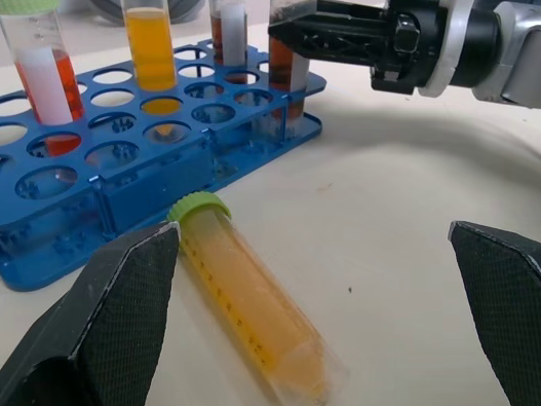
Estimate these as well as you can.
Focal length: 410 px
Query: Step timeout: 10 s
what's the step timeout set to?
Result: The step timeout is 10 s.
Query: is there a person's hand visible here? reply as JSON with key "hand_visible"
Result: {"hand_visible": false}
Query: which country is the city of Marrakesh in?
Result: Morocco
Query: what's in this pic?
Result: A wrist-level view of a tube of orange liquid lying on a pale table next to a blue rack of tubes, with a black robotic gripper reaching in from the upper right.
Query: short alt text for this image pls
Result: Capped tube beside a blue rack
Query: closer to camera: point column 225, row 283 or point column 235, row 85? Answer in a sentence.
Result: Between point column 225, row 283 and point column 235, row 85, the lens is nearest to point column 225, row 283.
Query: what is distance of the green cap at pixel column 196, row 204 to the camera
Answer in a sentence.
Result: In this image, the depth of the green cap at pixel column 196, row 204 is roughly 21.2 centimeters.
